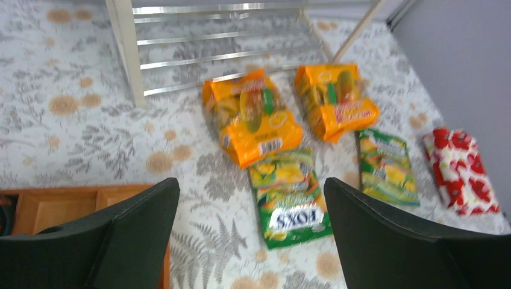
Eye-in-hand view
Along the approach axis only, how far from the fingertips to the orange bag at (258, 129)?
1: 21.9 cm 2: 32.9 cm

1: 21.9 cm

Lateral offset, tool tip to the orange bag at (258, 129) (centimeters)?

Right: 0.4 cm.

